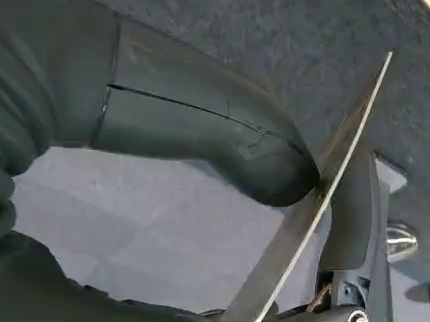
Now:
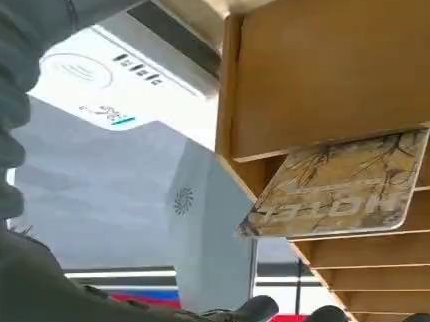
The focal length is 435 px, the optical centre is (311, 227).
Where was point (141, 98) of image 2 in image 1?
out of view
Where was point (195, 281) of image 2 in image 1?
out of view
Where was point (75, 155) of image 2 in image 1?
[200, 295]
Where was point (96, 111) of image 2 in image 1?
out of view
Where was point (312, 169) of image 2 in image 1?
out of view
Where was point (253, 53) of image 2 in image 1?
out of view
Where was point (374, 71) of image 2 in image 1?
out of view
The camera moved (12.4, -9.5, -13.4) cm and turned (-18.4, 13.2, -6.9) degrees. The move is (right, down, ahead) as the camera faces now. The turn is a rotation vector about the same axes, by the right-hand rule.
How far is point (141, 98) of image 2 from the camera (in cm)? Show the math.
Match in image 1: out of view, so can't triangulate
Depth by eye: about 20.7 cm
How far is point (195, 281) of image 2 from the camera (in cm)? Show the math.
Match in image 1: out of view, so can't triangulate
Depth by eye: about 125.6 cm
